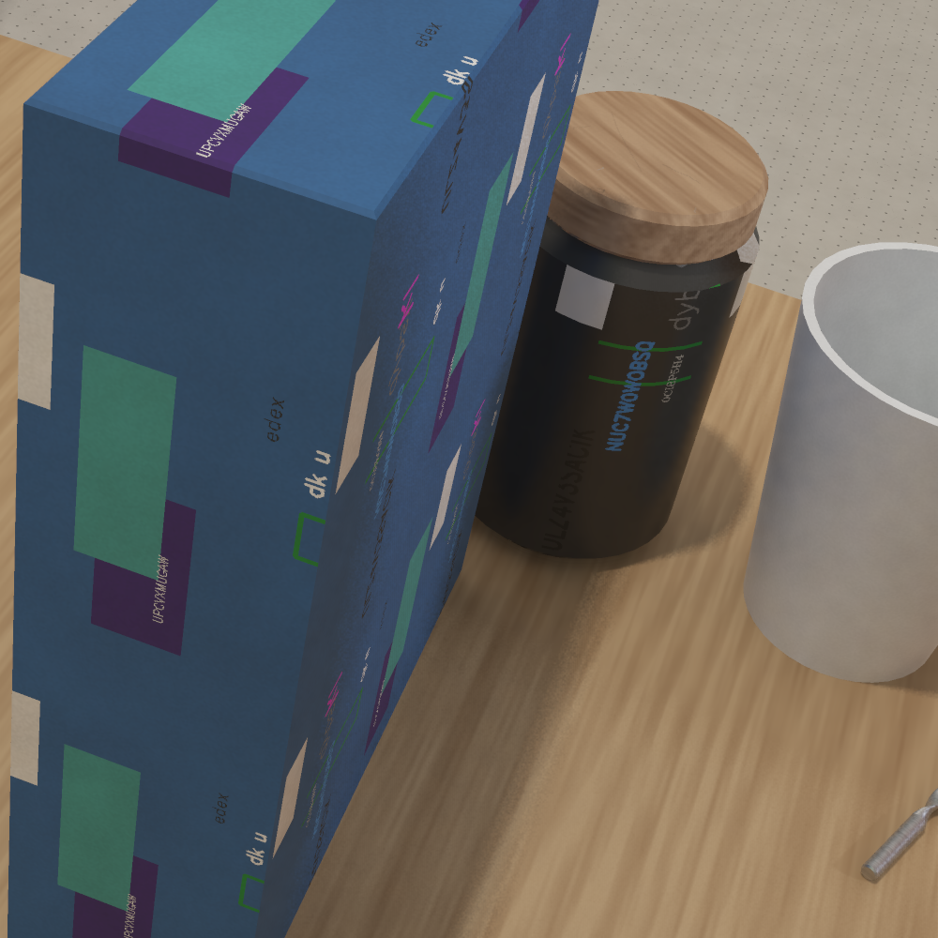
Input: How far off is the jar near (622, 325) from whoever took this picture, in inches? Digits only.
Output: 18.3
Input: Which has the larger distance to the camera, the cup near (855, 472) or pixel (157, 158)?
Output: cup near (855, 472)
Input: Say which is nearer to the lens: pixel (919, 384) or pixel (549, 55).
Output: pixel (549, 55)
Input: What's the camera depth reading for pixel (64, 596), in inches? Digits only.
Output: 12.9
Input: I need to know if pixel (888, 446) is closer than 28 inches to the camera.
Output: yep
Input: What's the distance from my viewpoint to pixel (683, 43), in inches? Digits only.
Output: 91.7
